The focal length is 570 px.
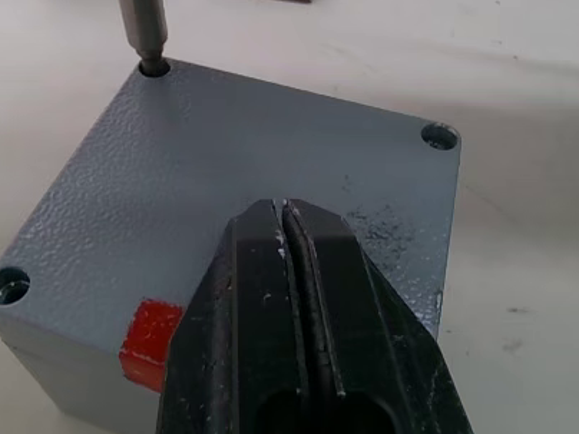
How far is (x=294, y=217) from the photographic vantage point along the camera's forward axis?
96mm

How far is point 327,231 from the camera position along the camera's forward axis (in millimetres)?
86

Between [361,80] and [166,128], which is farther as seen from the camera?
[361,80]

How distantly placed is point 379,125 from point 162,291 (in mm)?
59

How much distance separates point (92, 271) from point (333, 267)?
4.9 centimetres

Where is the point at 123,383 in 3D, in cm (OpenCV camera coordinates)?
(-3.0, 3.0, 10.1)

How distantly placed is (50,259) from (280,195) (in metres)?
0.04

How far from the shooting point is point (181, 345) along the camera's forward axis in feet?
0.22

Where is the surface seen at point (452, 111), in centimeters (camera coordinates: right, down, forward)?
(6.0, -4.0, 21.6)

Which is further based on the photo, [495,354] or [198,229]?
[495,354]

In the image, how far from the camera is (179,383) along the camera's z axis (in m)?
0.06

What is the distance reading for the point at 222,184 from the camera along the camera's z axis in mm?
111

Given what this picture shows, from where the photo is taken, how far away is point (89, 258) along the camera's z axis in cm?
10.2

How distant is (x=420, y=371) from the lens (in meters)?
0.07

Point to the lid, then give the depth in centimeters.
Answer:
(240, 175), 11.2 centimeters

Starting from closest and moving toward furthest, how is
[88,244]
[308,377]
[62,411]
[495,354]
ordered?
[308,377] < [88,244] < [62,411] < [495,354]

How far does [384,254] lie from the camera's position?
4.20 inches

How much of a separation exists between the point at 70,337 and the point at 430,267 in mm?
64
